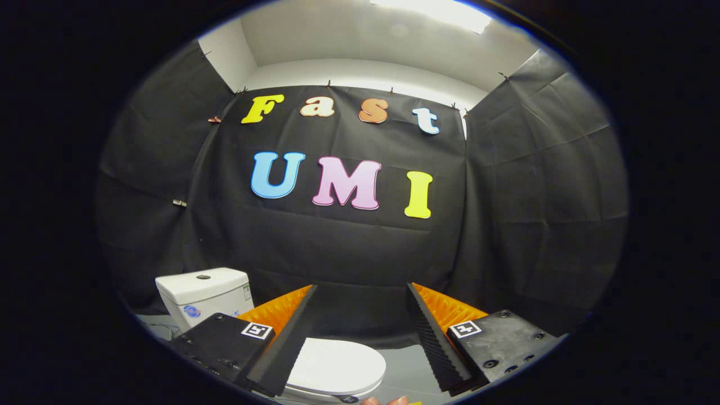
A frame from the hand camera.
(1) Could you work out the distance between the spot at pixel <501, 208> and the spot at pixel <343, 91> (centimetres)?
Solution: Looks like 139 centimetres.
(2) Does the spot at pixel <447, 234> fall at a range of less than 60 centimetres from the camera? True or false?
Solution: false
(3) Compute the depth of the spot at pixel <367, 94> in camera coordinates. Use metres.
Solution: 1.14 metres.
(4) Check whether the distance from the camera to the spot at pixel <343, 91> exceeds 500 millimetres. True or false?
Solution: true
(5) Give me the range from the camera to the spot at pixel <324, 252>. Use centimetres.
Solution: About 92 centimetres from the camera.
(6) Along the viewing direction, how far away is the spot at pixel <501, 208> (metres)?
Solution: About 0.78 metres from the camera.
